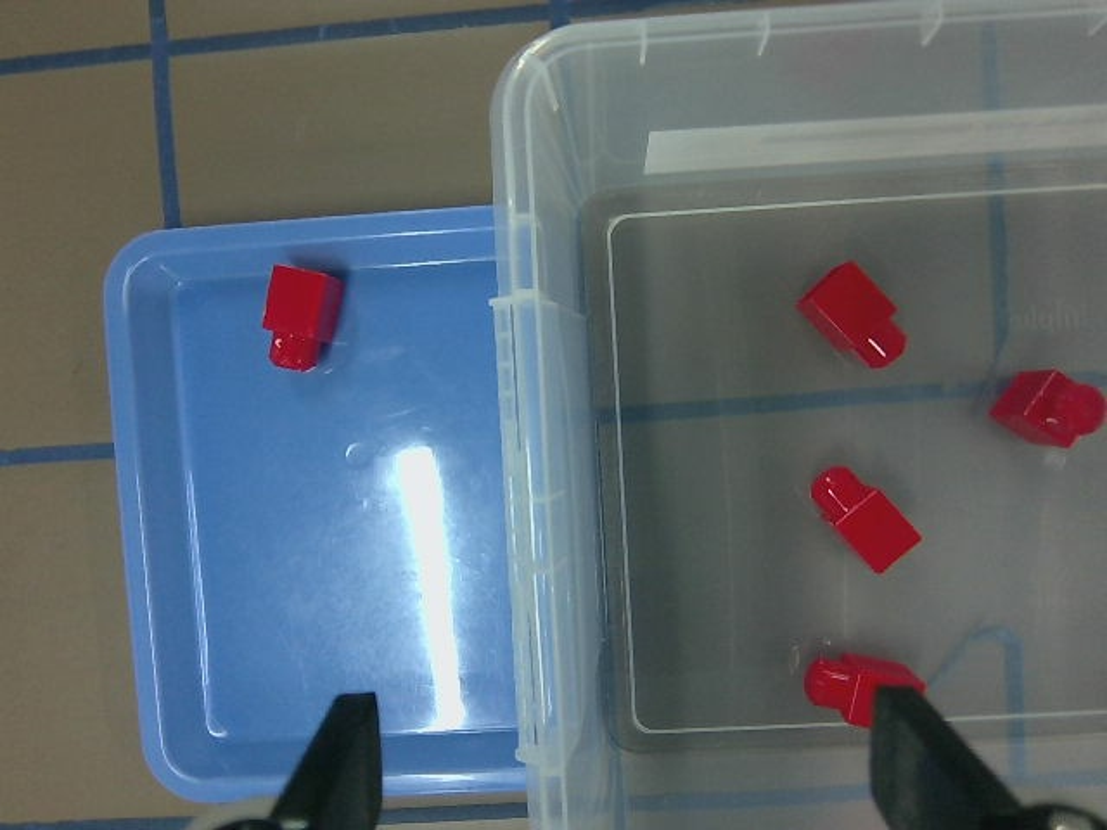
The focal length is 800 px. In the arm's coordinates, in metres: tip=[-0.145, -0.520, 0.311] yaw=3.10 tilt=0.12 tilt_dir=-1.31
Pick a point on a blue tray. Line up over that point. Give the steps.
Blue tray: at (313, 517)
Where the gripper would land: (603, 515)
Offset right in the picture ~ -0.175 m
Offset up in the picture ~ 0.001 m
Picture right, in the arm's axes = (cos(yaw), sin(yaw)) = (cos(3.10), sin(3.10)) = (-0.999, 0.042)
Picture up, in the arm's axes = (-sin(yaw), cos(yaw)) = (-0.042, -0.999)
Move = offset right * picture right + offset up * picture up = -0.175 * (-0.999, 0.042) + 0.001 * (-0.042, -0.999) = (0.175, -0.008) m
Target = tip + move = (-0.145, -0.520) + (0.175, -0.008) = (0.030, -0.528) m
Distance to move = sqrt(0.175**2 + (-0.008)**2) = 0.175 m
Lined up already (within 0.02 m)? 0.175 >= 0.02, so no
